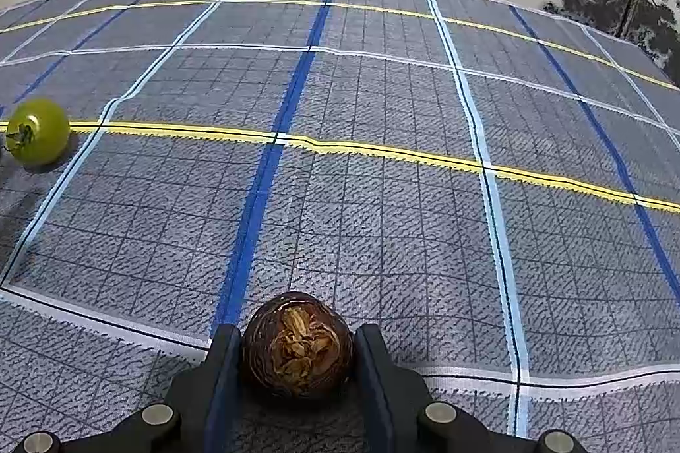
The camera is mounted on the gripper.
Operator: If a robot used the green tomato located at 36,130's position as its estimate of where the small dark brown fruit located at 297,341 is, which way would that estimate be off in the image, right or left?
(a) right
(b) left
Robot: (b) left
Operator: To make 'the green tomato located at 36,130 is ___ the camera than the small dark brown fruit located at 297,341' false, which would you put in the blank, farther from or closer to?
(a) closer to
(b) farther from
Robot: (a) closer to
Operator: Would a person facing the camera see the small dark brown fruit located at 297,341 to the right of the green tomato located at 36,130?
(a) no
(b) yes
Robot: (a) no
